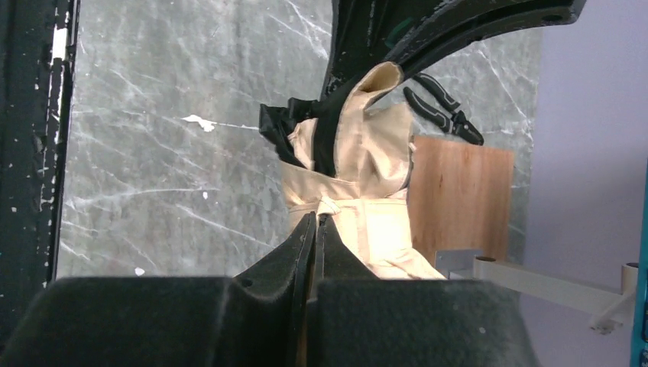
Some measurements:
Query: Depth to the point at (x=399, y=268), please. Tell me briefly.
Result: The point at (x=399, y=268) is at a depth of 16.1 cm.
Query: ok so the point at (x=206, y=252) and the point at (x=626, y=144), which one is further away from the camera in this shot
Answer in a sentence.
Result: Seen from the camera, of the point at (x=206, y=252) and the point at (x=626, y=144) the further one is the point at (x=626, y=144).
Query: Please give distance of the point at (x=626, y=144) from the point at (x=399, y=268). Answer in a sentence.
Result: The point at (x=626, y=144) and the point at (x=399, y=268) are 54.7 cm apart.
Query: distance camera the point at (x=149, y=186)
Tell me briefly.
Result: The camera depth at the point at (x=149, y=186) is 35.9 cm.
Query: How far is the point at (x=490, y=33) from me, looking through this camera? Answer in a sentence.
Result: From the viewpoint of this photo, the point at (x=490, y=33) is 15.3 cm away.
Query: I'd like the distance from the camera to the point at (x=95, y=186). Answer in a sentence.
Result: Measured from the camera, the point at (x=95, y=186) is 33.9 cm away.
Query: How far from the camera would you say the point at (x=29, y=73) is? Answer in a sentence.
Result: From where the picture was taken, the point at (x=29, y=73) is about 31.2 cm away.
